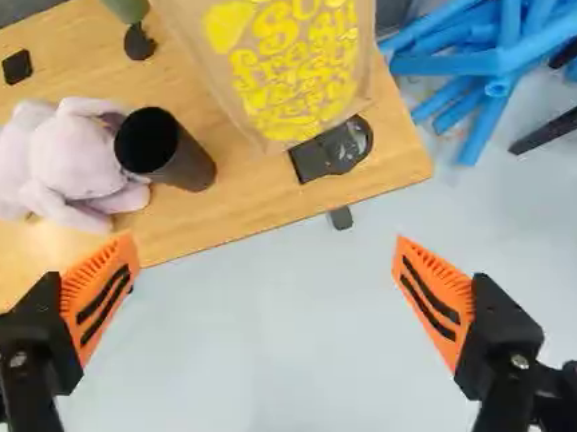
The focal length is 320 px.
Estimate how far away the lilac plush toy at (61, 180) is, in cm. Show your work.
Real span ~ 15.9 cm
Edge pixels: (57, 109), (64, 224)
Apparent span = sqrt((64 - 57)**2 + (224 - 109)**2) = 115 px
Depth = focal length * real span / apparent span = 320 * 15.9 / 115 = 44.2 cm
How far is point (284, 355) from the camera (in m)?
1.12
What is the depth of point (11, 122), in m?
0.52
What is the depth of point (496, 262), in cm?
108.9
